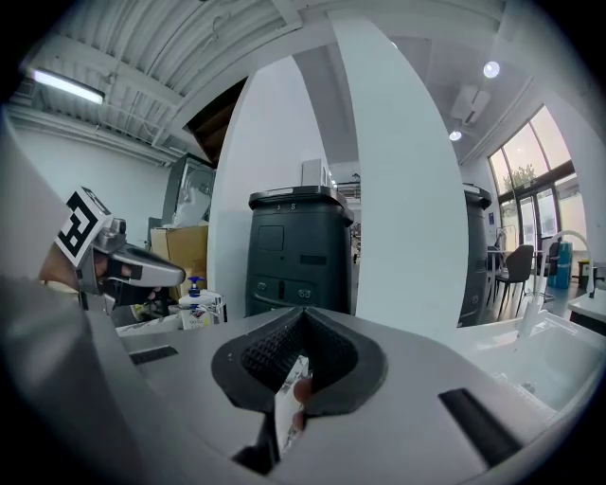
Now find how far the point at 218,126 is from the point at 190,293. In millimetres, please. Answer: 2418 millimetres
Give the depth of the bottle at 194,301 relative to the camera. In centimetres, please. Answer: 31.5 centimetres
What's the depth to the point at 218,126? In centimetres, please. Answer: 161.0 centimetres
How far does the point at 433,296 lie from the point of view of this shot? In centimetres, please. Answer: 19.7 centimetres
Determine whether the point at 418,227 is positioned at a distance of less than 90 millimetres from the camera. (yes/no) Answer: no
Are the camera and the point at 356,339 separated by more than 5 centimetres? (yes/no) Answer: yes
